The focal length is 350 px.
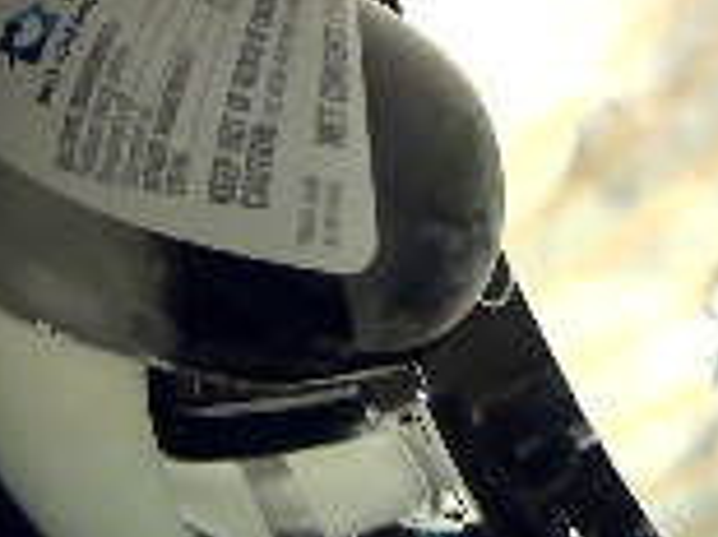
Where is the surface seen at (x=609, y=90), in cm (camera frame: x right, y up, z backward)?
(20.4, 13.9, -21.3)

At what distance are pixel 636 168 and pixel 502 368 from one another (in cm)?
103.8

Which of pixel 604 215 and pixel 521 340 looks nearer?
pixel 604 215

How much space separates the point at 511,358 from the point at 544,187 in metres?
0.950

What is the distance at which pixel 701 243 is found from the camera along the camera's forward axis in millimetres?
169

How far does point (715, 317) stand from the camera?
135mm

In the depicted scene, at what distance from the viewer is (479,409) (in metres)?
0.823

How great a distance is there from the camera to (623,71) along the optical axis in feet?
0.648

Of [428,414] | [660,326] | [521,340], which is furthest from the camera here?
[521,340]

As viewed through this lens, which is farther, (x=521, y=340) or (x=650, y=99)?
(x=521, y=340)

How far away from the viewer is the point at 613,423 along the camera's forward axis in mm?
248

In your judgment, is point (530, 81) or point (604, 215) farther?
point (530, 81)

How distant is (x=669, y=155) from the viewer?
0.179m

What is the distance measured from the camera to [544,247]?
29.2 cm

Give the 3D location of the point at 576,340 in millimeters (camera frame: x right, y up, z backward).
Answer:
(171, -74, -271)

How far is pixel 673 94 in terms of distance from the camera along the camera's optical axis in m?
0.164

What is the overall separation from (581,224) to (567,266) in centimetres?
3.9

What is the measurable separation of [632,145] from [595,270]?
0.360ft

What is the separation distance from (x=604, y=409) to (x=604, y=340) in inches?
2.47

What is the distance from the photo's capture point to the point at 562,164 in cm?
26.4

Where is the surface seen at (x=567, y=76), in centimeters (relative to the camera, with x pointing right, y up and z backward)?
(18.5, 17.0, -24.7)

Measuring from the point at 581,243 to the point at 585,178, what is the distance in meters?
0.057

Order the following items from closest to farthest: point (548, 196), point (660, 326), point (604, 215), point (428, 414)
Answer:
point (660, 326)
point (604, 215)
point (548, 196)
point (428, 414)
